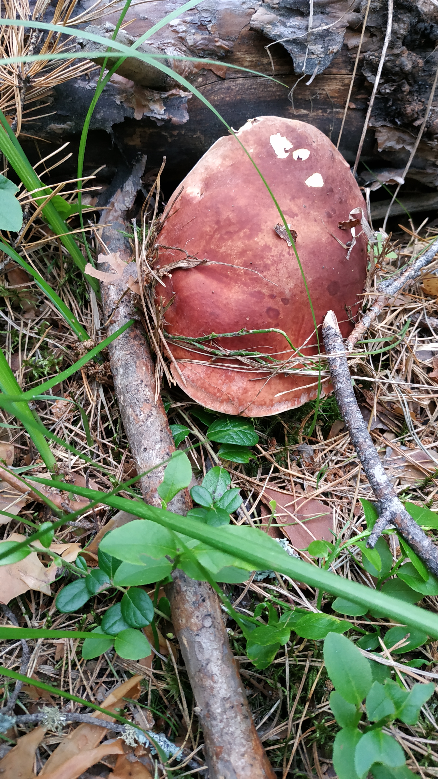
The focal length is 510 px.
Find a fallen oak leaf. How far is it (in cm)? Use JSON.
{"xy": [118, 273], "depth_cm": 26.6}
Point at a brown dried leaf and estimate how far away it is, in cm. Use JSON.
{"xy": [89, 731], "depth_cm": 18.2}
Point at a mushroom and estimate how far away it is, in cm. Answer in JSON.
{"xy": [259, 266], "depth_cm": 23.4}
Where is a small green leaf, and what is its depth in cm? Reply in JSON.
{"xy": [139, 542], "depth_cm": 15.7}
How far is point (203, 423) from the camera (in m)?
0.259
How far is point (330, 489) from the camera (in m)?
0.251
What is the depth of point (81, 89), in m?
0.275
